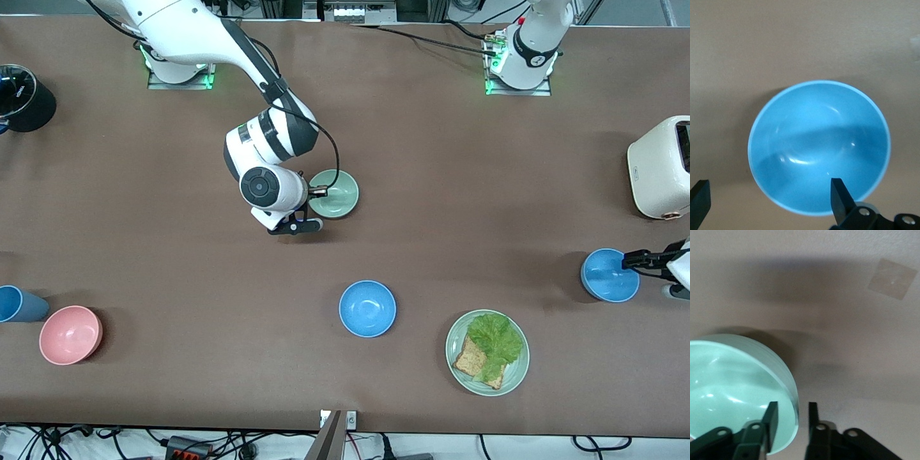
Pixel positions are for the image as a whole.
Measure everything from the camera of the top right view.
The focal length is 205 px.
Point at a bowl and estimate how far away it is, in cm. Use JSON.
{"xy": [819, 145], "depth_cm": 23.3}
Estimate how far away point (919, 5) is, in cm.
22.4
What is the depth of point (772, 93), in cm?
23.6
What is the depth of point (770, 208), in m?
0.259
